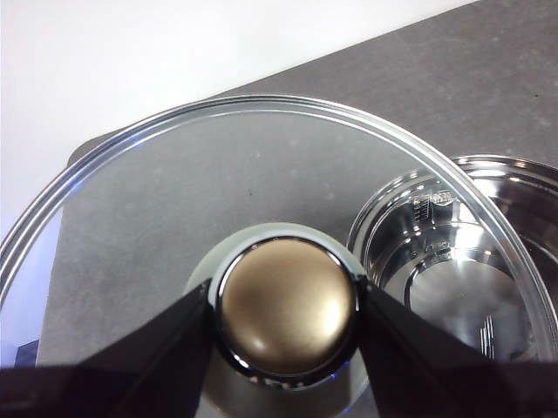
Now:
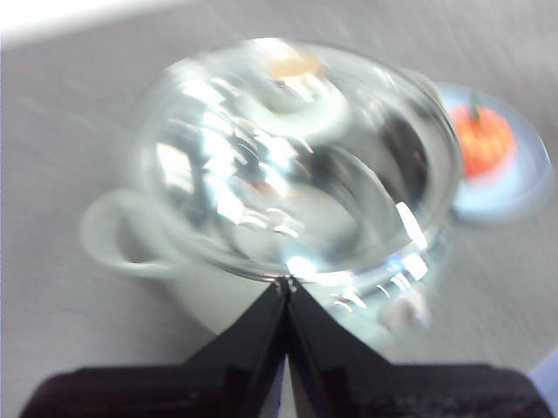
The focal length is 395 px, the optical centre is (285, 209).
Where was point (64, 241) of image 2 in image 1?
hidden
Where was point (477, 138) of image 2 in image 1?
out of view
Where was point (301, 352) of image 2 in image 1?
on the gripper
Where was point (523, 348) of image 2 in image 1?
out of view
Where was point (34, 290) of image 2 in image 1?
hidden
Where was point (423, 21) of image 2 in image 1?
out of view
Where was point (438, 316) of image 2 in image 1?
out of view
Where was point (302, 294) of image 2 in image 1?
on the gripper
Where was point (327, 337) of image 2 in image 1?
on the gripper
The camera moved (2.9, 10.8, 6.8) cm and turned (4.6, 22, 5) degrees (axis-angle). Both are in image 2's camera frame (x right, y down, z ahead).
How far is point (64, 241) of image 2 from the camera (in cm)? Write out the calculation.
Same point in image 1: hidden, so can't triangulate
Depth by eye ≈ 42.0 cm
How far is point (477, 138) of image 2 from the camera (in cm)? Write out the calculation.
Same point in image 1: out of view, so can't triangulate
Depth by eye ≈ 43.1 cm
